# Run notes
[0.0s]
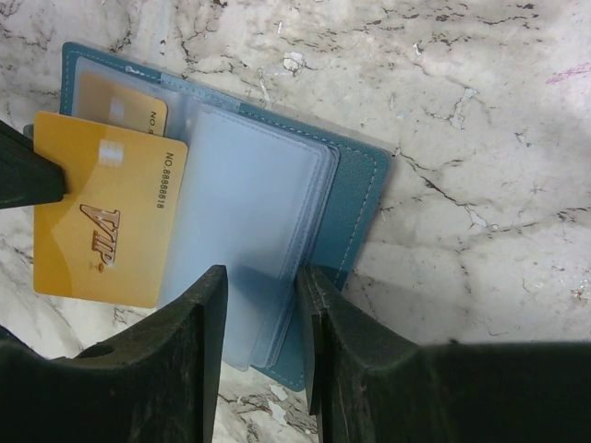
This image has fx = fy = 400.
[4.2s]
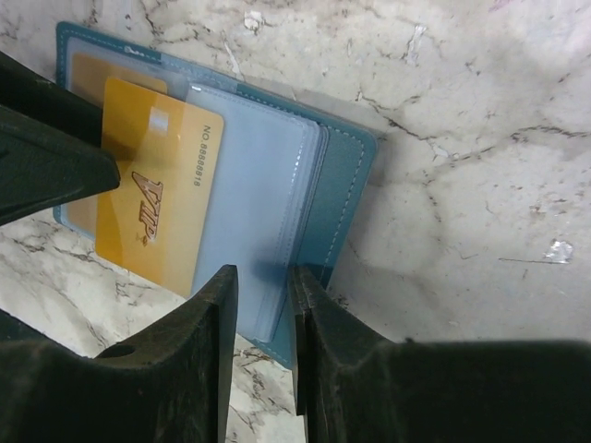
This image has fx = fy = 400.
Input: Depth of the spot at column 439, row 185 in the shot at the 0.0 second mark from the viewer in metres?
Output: 0.128 meters
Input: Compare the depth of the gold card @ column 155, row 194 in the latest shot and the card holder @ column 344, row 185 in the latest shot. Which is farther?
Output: the gold card
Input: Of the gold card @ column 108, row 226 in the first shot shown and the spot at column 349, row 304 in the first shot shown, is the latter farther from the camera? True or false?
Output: false
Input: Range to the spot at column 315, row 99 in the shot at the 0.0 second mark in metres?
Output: 0.140 meters
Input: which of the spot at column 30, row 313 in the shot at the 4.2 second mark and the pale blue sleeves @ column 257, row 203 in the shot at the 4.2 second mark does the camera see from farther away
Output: the spot at column 30, row 313 in the shot at the 4.2 second mark
